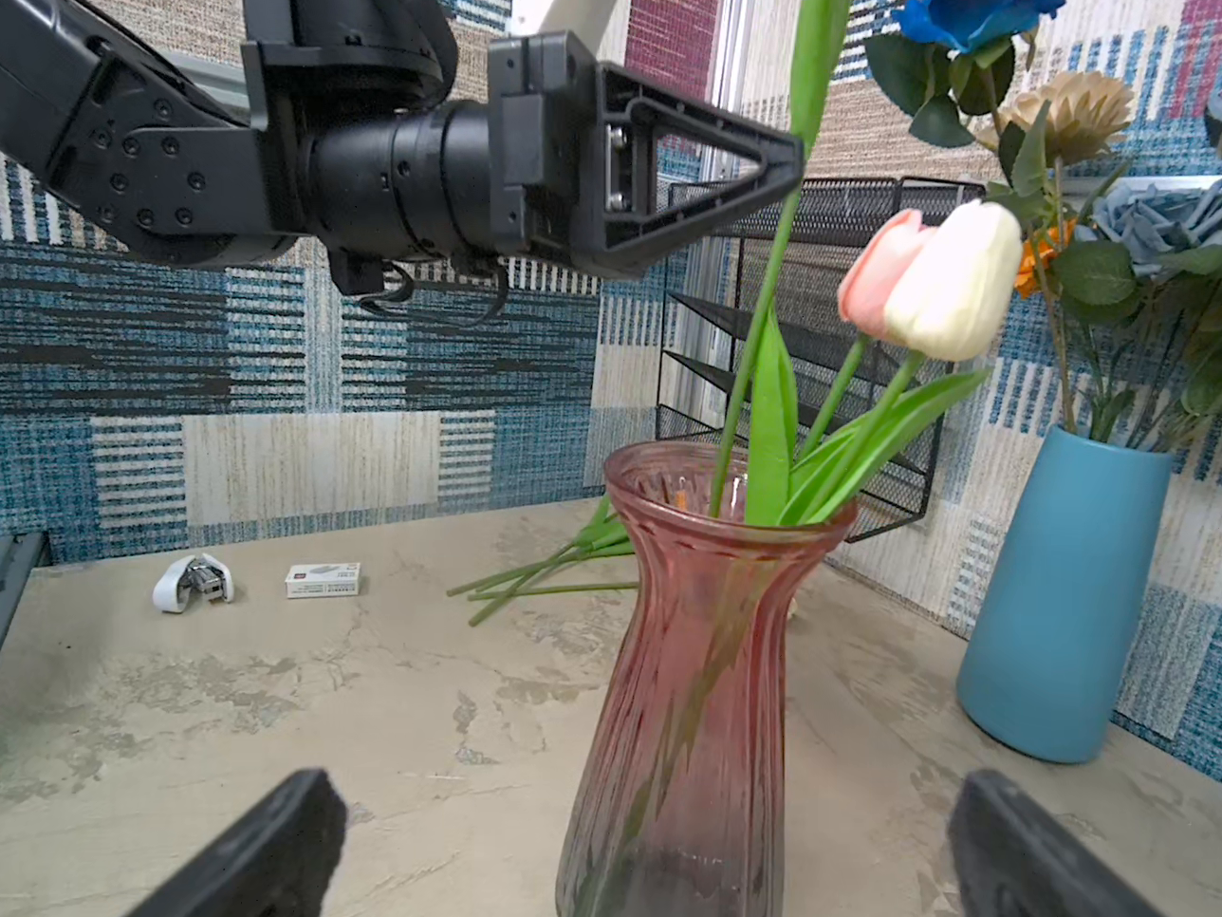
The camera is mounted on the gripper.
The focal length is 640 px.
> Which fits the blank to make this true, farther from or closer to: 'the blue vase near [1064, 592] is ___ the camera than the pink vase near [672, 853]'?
farther from
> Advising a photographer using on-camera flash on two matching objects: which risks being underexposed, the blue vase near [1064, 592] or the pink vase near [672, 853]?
the blue vase
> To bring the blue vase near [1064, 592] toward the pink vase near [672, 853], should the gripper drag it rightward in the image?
no
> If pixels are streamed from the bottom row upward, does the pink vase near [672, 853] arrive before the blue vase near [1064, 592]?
yes
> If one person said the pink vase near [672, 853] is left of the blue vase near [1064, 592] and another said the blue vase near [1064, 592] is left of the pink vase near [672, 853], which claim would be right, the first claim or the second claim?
the first claim
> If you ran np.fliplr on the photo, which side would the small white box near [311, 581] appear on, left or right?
right
